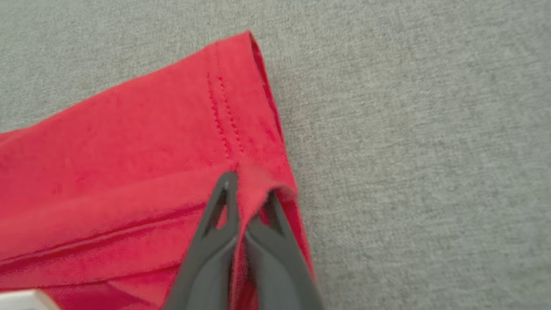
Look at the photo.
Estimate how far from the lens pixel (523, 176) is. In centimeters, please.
about 11.7 cm
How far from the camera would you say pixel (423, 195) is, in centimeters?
about 11.9 cm
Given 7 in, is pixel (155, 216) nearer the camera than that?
yep
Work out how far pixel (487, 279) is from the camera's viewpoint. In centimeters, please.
about 10.5 cm
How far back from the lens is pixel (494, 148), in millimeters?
about 122 mm
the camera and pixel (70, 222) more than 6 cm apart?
yep
